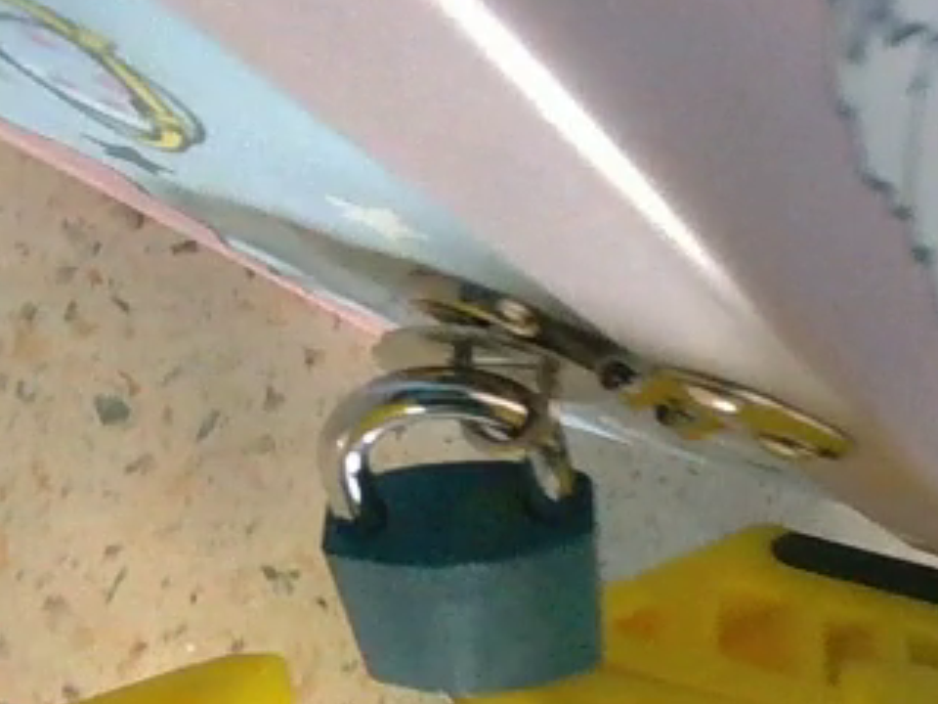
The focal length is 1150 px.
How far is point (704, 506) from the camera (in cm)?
23.5
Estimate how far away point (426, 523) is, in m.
0.097
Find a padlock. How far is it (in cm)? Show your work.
Position in the image: (467, 561)
Endpoints: (323, 540), (594, 521)
Apparent size = √((594 - 323)² + (540 - 521)²) = 272 px
True size ≈ 2.3 cm
Distance = focal length · true size / apparent size = 1150 · 2.3 / 272 = 9.7 cm
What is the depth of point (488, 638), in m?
0.098
